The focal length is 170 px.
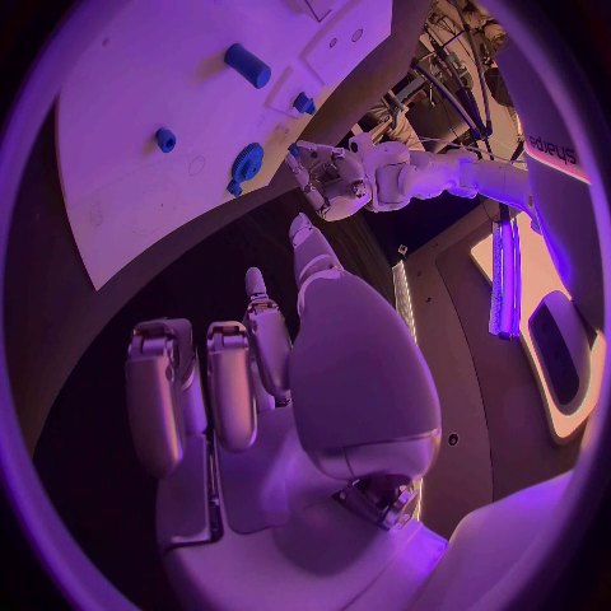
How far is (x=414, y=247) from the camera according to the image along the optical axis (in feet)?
8.463

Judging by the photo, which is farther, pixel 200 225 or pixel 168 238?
pixel 200 225

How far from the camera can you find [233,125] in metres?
0.150

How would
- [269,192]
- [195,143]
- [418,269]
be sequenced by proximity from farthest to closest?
[418,269] > [269,192] > [195,143]

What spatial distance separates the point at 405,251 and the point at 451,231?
89.2cm

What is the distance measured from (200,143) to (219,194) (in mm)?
116

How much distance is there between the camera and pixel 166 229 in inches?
7.25

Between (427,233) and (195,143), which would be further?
(427,233)

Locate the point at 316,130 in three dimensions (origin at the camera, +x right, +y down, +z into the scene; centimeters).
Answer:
(3.9, -35.6, 35.1)

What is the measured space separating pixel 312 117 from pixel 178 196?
0.296 metres

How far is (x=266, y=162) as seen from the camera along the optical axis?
0.971ft

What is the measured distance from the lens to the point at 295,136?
298 millimetres

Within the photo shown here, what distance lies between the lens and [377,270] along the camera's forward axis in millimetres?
2143

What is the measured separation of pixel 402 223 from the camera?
95.35 inches

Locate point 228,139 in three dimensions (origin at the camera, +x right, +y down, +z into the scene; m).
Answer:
(-0.089, -0.163, 0.163)

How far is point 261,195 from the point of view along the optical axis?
16.93 inches

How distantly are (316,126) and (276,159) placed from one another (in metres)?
0.130

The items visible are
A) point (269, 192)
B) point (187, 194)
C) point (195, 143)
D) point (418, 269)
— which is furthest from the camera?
point (418, 269)

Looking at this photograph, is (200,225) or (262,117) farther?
(200,225)

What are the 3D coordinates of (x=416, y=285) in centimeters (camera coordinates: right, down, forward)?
(174.3, -22.7, 222.9)

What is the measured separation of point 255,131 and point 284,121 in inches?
2.61

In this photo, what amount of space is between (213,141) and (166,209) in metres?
0.086

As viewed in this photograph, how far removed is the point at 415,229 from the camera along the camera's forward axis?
7.938 feet
